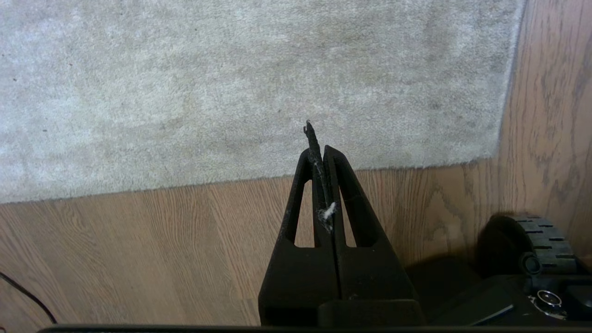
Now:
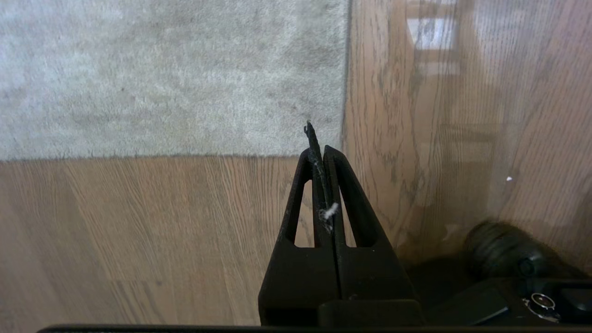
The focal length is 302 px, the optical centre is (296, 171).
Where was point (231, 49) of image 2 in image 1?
[397, 63]
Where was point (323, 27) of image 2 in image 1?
[498, 34]
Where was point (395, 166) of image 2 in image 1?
[549, 167]
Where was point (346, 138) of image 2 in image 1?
[501, 142]
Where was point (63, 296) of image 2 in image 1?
[192, 316]
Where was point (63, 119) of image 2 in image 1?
[214, 145]
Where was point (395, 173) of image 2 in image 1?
[547, 174]
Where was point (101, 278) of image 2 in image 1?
[231, 297]
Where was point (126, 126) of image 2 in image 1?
[279, 146]
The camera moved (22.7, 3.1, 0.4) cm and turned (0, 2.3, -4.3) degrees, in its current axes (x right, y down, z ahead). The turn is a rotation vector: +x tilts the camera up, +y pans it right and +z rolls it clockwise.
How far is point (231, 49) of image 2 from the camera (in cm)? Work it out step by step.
Match in image 1: (397, 63)
Lens distortion: small
Without the rotation = (397, 63) rotated by (0, -2.3, 4.3) degrees = (391, 72)
Disparity in x = 391 - 231 = 160 px
Pixels from centre = 391 - 296 = 95 px
Depth = (focal length * move right - pixels from centre * move ahead) / disparity = (302 * 22.7 - 95 * 0.4) / 160 = (6855.4 - 38) / 160 = 6817.4 / 160 = 42.6 cm
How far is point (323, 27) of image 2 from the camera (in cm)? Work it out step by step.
Match in image 1: (498, 34)
Lens distortion: small
Without the rotation = (498, 34) rotated by (0, -2.3, 4.3) degrees = (490, 52)
Disparity in x = 490 - 323 = 167 px
Pixels from centre = 490 - 296 = 194 px
Depth = (focal length * move right - pixels from centre * move ahead) / disparity = (302 * 22.7 - 194 * 0.4) / 167 = (6855.4 - 77.6) / 167 = 6777.8 / 167 = 40.6 cm
